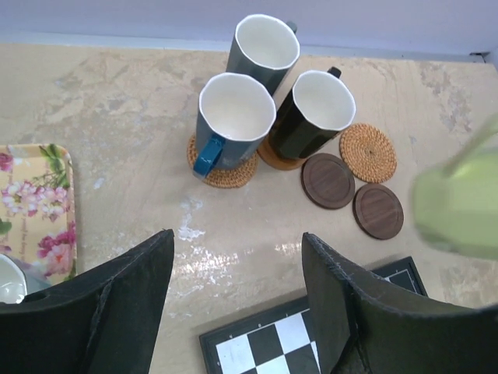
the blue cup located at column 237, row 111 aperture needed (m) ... 0.07
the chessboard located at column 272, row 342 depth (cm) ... 35
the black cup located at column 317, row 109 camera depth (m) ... 0.38
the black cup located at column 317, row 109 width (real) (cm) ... 7
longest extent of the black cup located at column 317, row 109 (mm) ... 122
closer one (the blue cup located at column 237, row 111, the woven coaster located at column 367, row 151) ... blue cup
